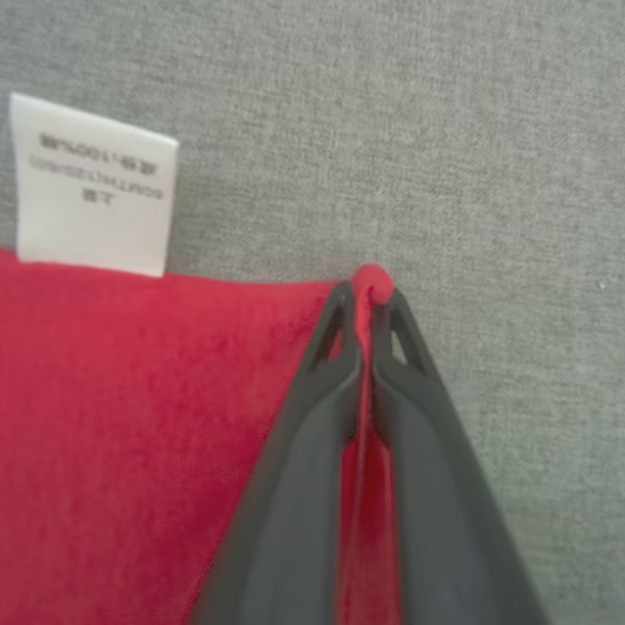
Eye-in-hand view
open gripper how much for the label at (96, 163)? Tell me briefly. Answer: Approximately 26 mm.
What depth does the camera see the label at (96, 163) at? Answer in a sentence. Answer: The depth is 84 mm.
